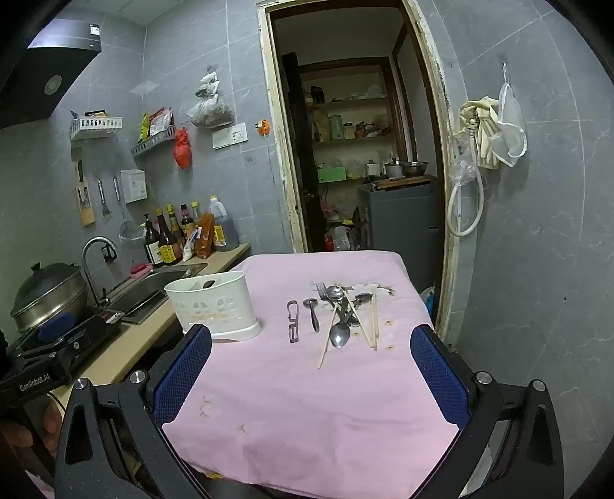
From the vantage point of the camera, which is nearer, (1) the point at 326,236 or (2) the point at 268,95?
(2) the point at 268,95

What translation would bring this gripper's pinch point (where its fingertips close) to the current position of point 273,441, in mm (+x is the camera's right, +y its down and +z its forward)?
(-44, 187, 95)

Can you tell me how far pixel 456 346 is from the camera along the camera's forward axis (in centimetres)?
111.2

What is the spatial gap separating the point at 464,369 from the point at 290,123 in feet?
3.720

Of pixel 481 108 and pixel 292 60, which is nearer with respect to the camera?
pixel 481 108

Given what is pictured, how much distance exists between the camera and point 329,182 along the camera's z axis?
2.037m

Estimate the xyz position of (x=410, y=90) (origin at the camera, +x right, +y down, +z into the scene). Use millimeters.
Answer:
(814, -1354, 1400)

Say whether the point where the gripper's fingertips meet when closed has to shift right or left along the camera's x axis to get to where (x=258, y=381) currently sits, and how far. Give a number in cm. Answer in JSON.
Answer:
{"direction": "left", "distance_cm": 8.1}

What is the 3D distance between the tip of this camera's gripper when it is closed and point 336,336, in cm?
30.9

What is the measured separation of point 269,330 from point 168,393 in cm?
41.9

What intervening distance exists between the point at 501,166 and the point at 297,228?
0.887 m

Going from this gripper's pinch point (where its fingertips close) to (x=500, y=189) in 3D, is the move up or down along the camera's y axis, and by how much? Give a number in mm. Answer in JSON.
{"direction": "up", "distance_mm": 290}

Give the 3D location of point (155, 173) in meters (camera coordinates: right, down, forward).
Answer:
(-0.819, -0.461, 1.015)

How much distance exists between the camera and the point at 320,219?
1.831 meters

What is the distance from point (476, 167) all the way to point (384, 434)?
868mm

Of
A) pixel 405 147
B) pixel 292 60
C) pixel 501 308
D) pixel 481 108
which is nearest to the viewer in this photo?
pixel 481 108

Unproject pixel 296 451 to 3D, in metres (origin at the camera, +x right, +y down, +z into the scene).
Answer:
(-0.015, 0.227, 0.210)

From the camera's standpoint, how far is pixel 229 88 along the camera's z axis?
81.1 centimetres

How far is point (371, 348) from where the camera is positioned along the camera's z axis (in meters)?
0.367

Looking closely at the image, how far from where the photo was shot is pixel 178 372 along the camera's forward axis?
0.233 feet

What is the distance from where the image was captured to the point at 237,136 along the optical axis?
0.894 m

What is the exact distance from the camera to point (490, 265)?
0.759m

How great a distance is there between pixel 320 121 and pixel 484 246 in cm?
178.7

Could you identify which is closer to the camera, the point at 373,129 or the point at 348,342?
the point at 348,342

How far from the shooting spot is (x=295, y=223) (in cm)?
103.0

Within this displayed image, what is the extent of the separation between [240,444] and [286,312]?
32.8 centimetres

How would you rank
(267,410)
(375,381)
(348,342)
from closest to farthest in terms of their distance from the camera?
(267,410) < (375,381) < (348,342)
